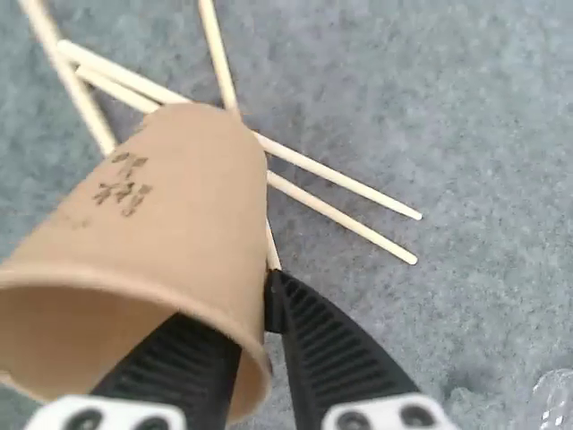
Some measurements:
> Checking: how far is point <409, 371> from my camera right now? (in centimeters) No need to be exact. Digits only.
25
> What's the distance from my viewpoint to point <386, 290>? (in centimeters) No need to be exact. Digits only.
24
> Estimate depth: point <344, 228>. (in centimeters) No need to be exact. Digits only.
22
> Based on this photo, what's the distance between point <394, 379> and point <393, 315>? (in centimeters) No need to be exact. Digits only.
17
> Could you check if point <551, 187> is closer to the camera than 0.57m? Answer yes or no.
yes
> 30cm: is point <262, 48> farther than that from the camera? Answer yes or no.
no
